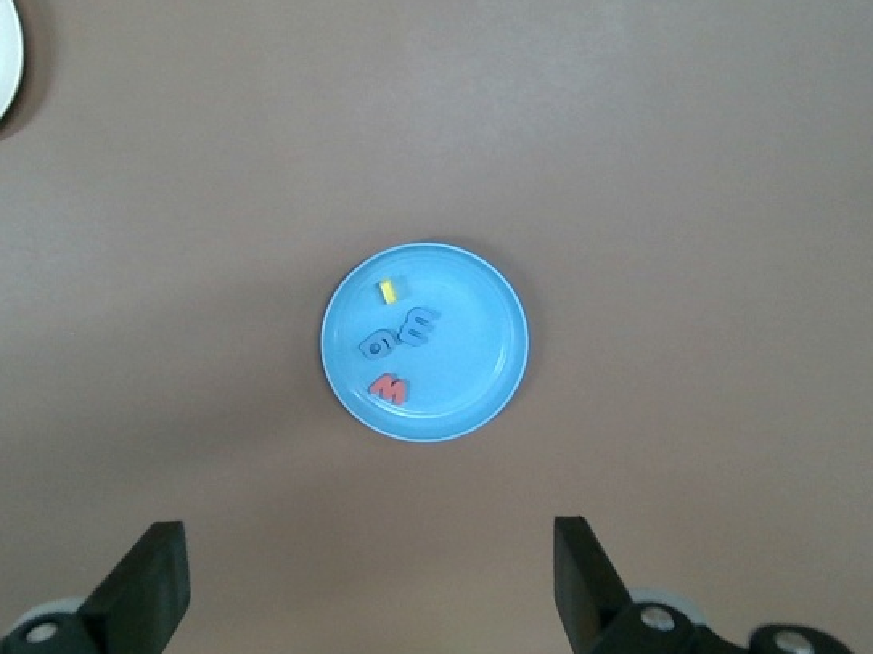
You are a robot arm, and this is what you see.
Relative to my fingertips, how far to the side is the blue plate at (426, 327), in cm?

Probably 2.8cm right.

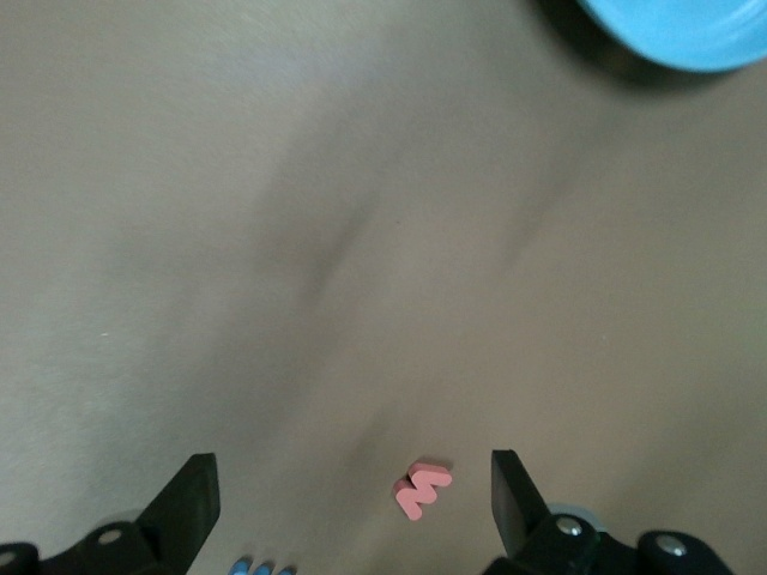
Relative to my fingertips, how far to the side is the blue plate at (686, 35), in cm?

Probably 16.0cm right.

